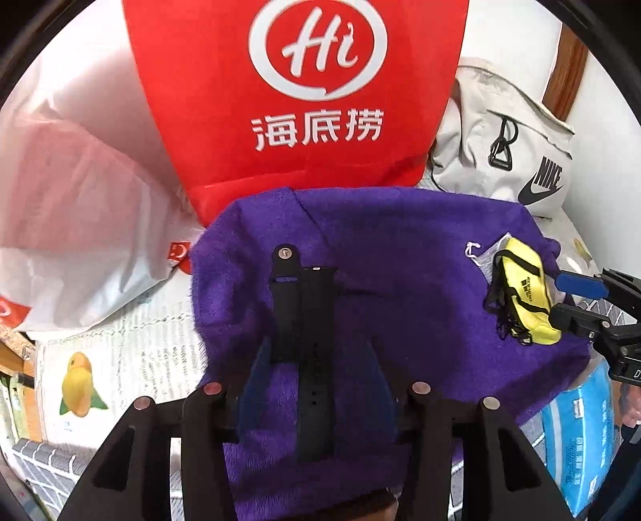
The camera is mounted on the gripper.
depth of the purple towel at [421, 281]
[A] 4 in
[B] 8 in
B
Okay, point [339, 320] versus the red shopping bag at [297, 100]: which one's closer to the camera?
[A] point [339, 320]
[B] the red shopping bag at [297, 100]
B
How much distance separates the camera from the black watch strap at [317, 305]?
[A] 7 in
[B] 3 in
A
